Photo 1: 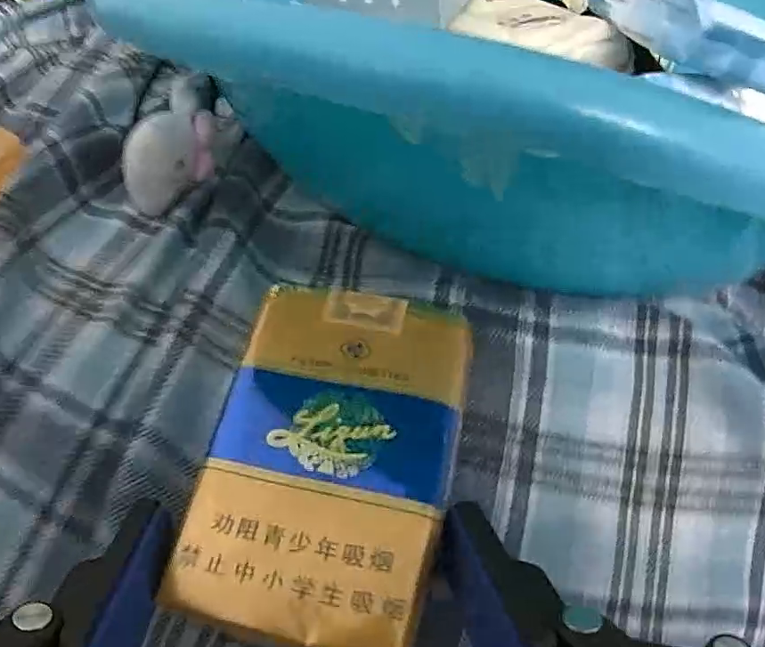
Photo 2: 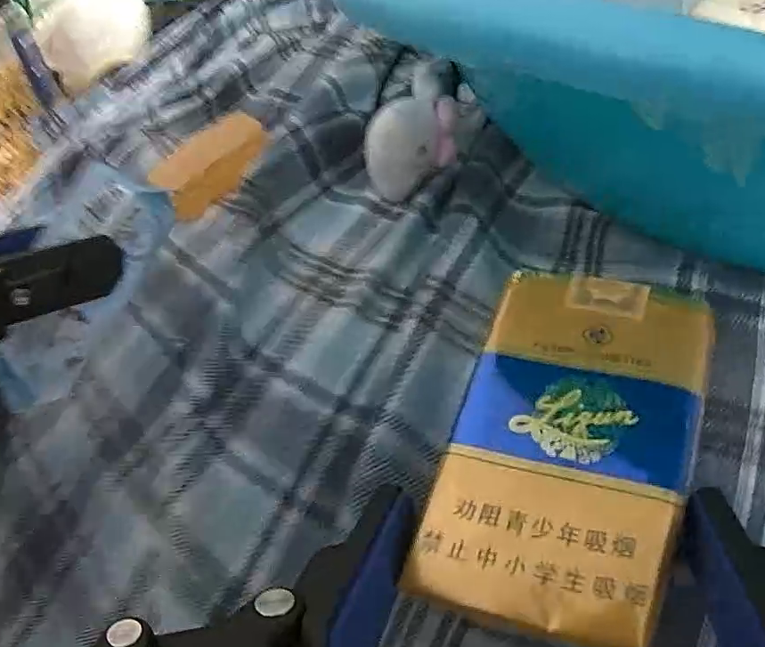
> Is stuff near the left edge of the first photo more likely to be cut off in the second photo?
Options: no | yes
no
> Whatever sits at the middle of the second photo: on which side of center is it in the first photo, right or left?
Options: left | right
left
